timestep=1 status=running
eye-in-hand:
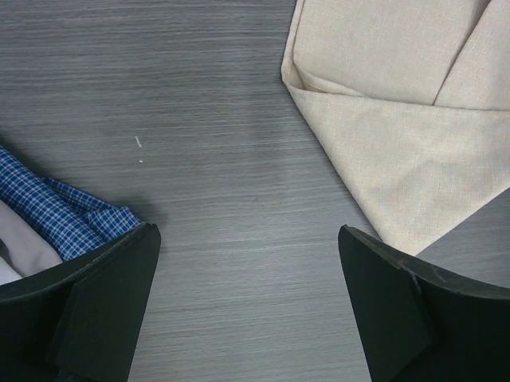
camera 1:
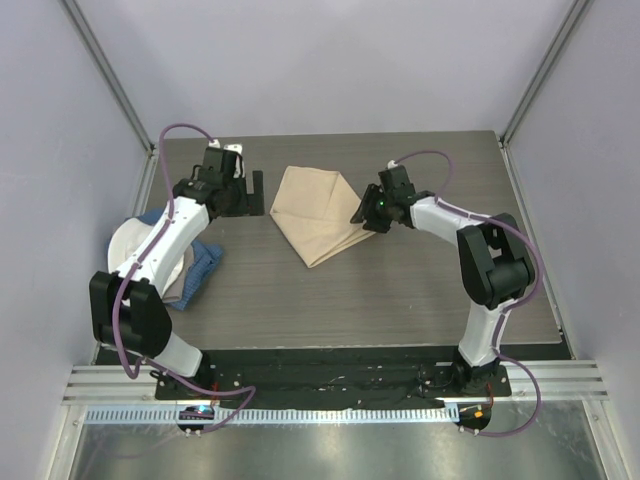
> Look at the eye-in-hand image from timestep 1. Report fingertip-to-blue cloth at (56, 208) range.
19.3 cm
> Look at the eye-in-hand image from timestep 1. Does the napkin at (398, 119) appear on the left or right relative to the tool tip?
right
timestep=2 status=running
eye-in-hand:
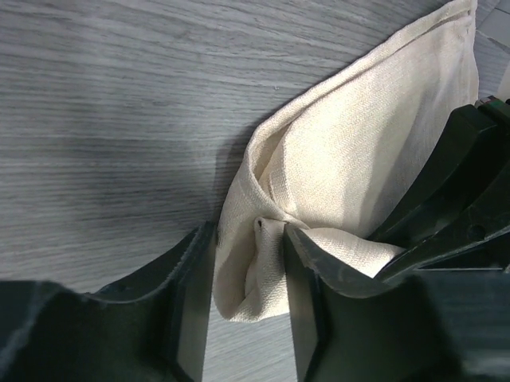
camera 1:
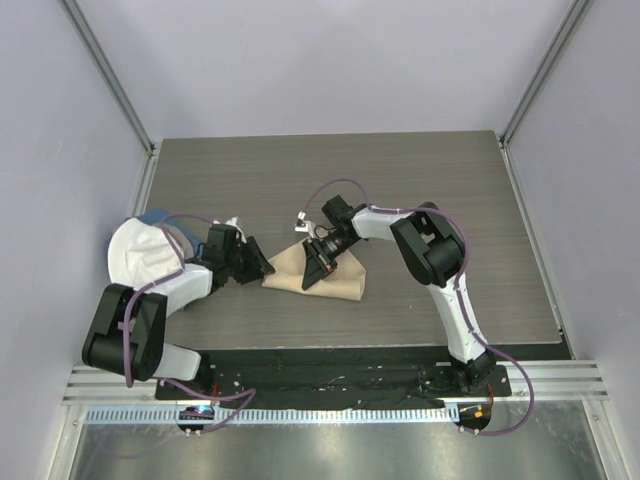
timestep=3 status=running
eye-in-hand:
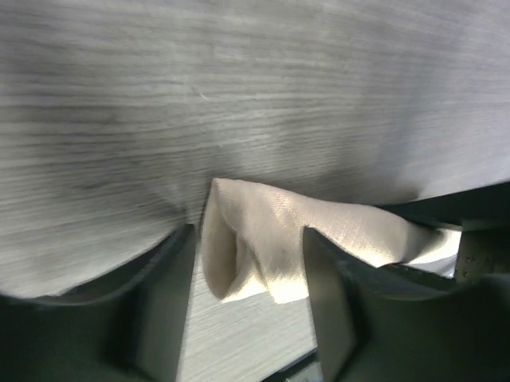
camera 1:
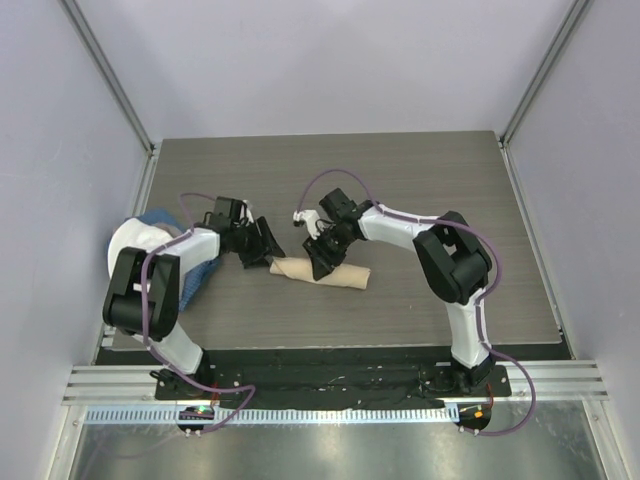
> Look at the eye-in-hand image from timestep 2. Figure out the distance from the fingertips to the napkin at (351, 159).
8.0 cm
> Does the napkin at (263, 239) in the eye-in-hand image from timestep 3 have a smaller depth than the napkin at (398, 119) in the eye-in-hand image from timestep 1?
yep
